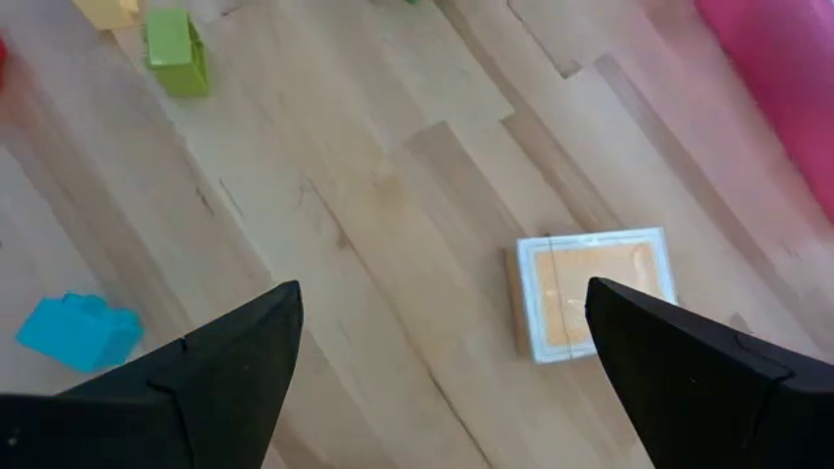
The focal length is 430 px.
The white-and-orange card pack at (x=563, y=295), left of the hand or right of it?
Answer: Measured against the claw, the white-and-orange card pack at (x=563, y=295) lies right.
How far past the fingertips, in the pointing direction, is the white-and-orange card pack at (x=563, y=295)? A rough figure will do.
Answer: To be level with the white-and-orange card pack at (x=563, y=295), the gripper must still advance 11 centimeters.
